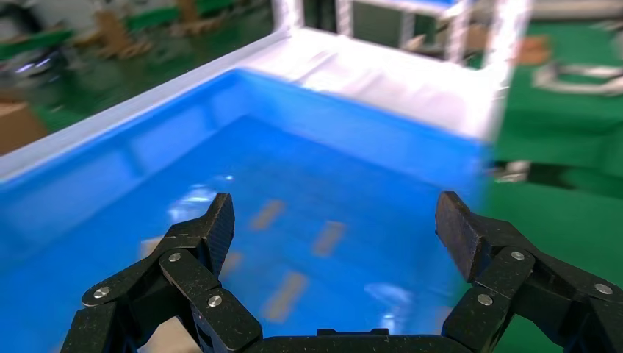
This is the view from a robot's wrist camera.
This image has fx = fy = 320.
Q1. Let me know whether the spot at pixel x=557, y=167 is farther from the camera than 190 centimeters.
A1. no

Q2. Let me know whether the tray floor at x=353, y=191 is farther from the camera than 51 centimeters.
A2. no

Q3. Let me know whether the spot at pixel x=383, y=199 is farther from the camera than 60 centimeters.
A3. no

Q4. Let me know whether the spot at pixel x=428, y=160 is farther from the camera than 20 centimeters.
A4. yes

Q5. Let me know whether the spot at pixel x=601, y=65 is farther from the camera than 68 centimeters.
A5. yes

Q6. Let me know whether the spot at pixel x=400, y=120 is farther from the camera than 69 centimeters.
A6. no

